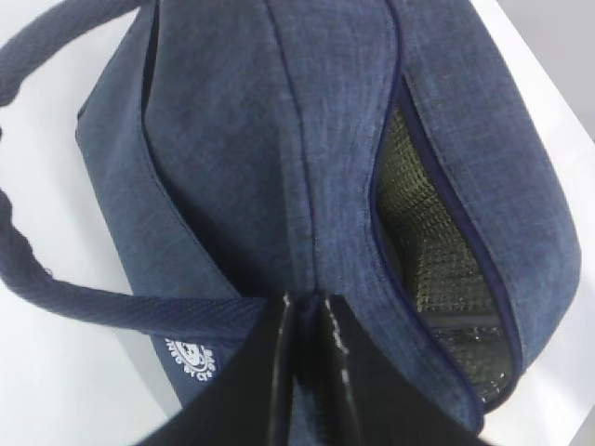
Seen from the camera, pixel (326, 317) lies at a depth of 10cm.
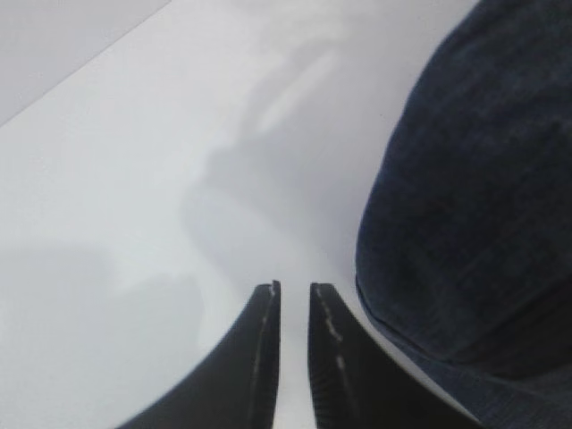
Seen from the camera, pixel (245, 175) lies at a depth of 25cm.
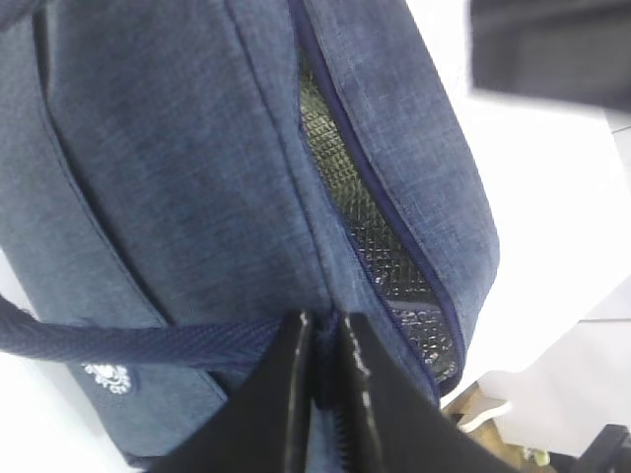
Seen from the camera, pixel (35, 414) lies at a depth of 25cm.
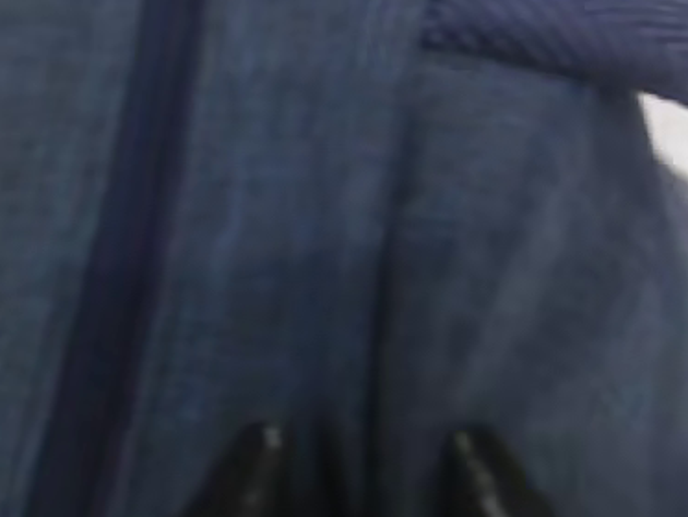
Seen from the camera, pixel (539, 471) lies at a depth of 12cm.
